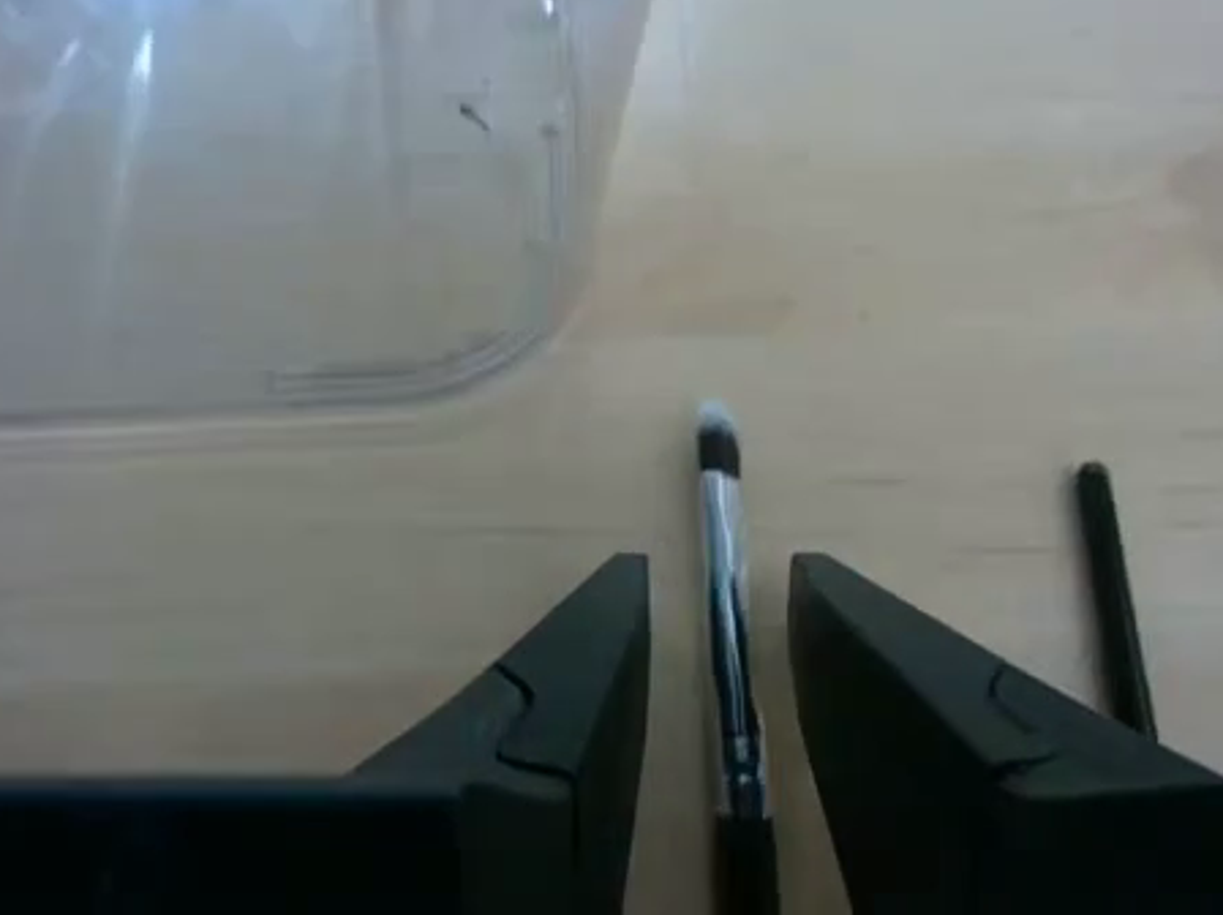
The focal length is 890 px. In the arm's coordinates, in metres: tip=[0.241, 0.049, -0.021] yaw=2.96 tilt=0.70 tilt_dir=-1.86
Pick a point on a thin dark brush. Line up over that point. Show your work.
Thin dark brush: at (720, 548)
Where the gripper would land: (724, 587)
Offset right in the picture ≈ -0.001 m
Offset up in the picture ≈ 0.004 m
Picture right, in the arm's axes = (cos(yaw), sin(yaw)) = (cos(2.96), sin(2.96)) = (-0.984, 0.181)
Picture up, in the arm's axes = (-sin(yaw), cos(yaw)) = (-0.181, -0.984)
Move = offset right · picture right + offset up · picture up = -0.001 · (-0.984, 0.181) + 0.004 · (-0.181, -0.984) = (0.000, -0.004) m
Goal = tip + move = (0.241, 0.049) + (0.000, -0.004) = (0.241, 0.045) m
Distance to move = √(0.000² + (-0.004)²) = 0.004 m
Lined up already (within 0.02 m)? 0.004 < 0.02, so yes
